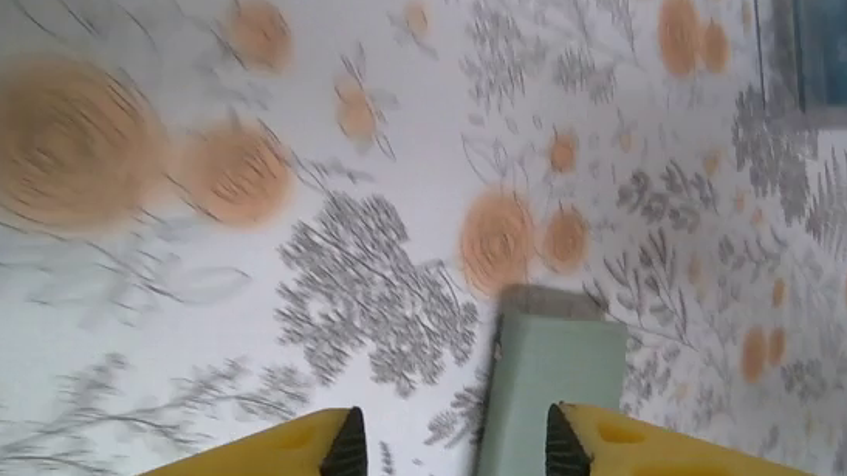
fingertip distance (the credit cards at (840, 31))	39.8 centimetres
